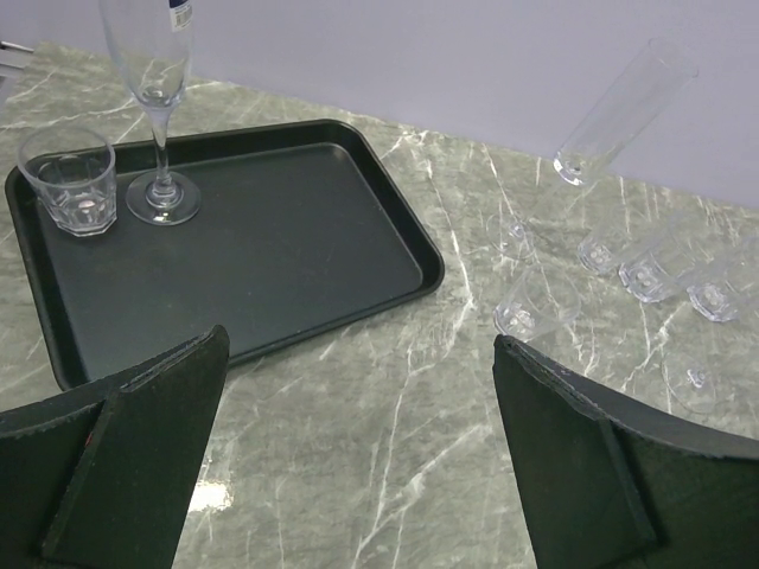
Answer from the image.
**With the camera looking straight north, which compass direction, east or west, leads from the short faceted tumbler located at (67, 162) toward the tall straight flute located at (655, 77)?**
east

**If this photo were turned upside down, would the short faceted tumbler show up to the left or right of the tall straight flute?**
right

